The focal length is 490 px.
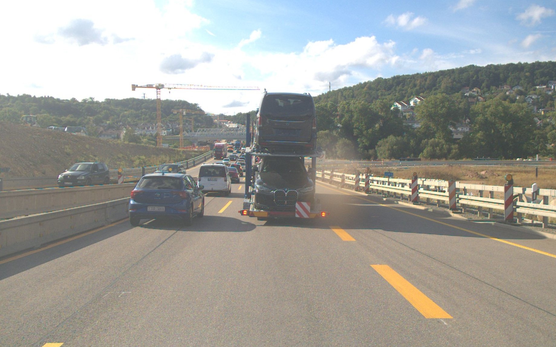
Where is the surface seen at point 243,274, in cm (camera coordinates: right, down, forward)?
(-52, 146, 736)

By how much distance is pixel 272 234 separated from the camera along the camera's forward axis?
1207 centimetres

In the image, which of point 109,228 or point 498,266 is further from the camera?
point 109,228

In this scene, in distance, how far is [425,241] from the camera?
11213 mm

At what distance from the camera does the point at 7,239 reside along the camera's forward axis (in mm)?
8491

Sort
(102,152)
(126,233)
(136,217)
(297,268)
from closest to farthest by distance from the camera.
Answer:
(297,268) → (126,233) → (136,217) → (102,152)

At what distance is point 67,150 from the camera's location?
51374 millimetres

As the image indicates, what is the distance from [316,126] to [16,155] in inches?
1269

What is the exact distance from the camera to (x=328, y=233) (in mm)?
12172

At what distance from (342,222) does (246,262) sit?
23.2 feet

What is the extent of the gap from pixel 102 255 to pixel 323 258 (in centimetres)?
408

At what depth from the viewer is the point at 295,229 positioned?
1333 centimetres

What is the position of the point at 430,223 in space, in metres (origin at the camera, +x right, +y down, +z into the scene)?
(4.75, 1.49, 15.20)

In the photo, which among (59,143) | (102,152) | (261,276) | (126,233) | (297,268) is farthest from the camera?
(102,152)

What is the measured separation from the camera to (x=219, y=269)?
7829mm

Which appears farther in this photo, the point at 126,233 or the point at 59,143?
the point at 59,143

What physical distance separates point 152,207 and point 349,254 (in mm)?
5871

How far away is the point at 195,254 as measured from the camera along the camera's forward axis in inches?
363

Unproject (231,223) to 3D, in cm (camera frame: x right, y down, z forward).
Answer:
(-140, 142, 1468)

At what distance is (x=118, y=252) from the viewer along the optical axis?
921 centimetres

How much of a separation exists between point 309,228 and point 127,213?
4.87 m

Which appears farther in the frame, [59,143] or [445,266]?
[59,143]

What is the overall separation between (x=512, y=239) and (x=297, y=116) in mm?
6583
